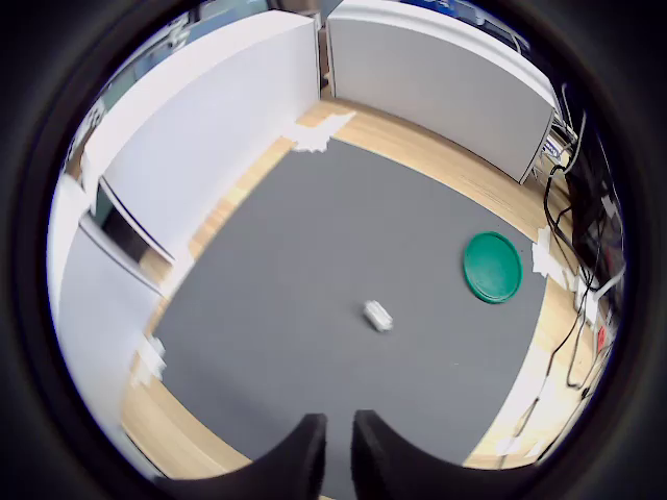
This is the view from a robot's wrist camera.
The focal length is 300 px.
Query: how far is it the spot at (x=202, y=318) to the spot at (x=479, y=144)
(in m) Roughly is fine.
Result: 0.42
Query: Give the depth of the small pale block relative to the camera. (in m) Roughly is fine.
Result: 0.25
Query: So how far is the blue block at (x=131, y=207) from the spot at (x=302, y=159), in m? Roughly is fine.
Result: Blue block not visible.
